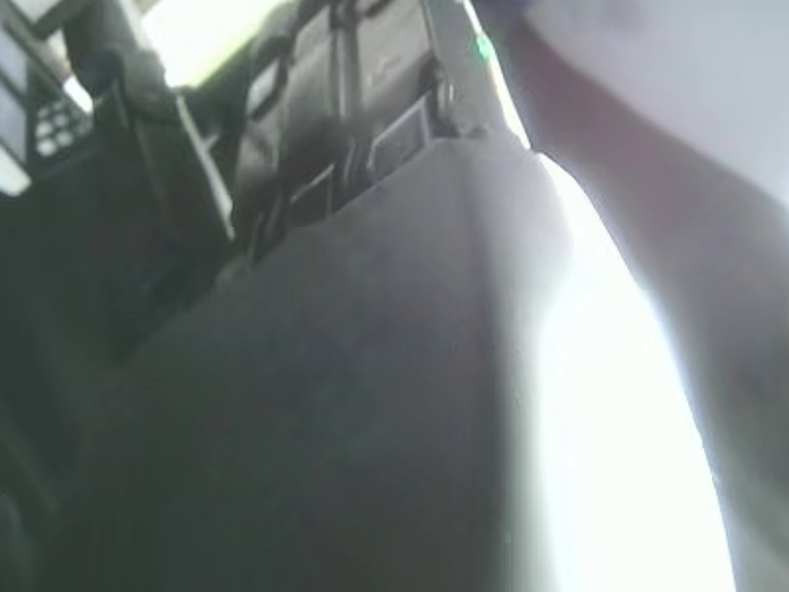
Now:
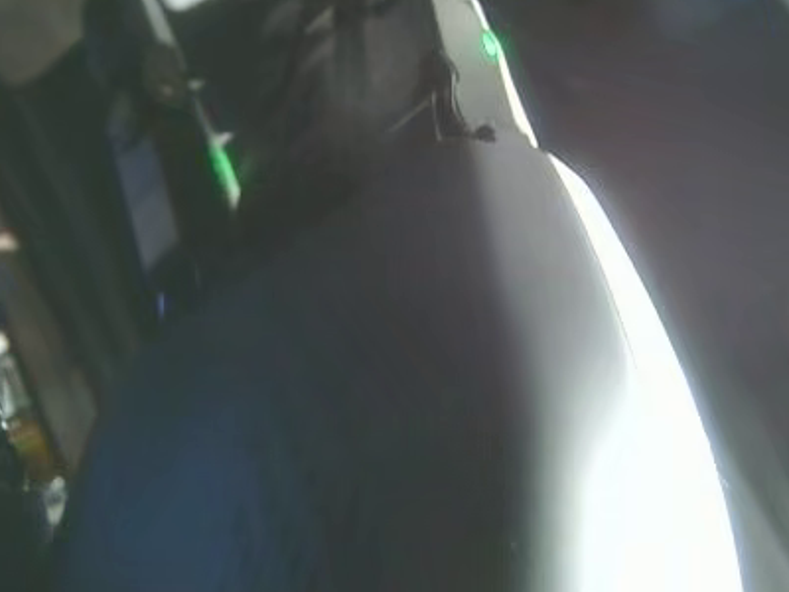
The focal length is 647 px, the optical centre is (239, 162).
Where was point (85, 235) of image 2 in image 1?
[11, 446]
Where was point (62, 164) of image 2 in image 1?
out of view
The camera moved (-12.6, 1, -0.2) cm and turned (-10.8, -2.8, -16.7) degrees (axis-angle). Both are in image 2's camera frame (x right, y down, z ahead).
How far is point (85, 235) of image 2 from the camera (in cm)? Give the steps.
In image 1: (11, 446)
Lens distortion: small
With the camera's turn undone = (11, 446) rotated by (10.8, 2.8, 16.7) degrees = (7, 242)
Disparity in x = 7 - 85 = -78 px
Pixels from centre = 7 - 239 = -232 px
Depth = (focal length * move right - pixels from centre * move ahead) / disparity = (647 * (-12.6) - (-232) * (-0.2)) / (-78) = (-8152.2 - 46.4) / (-78) = -8198.6 / (-78) = 105.1 cm
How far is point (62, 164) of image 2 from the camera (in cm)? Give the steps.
In image 1: out of view, so can't triangulate
Estimated depth ~ 107.3 cm
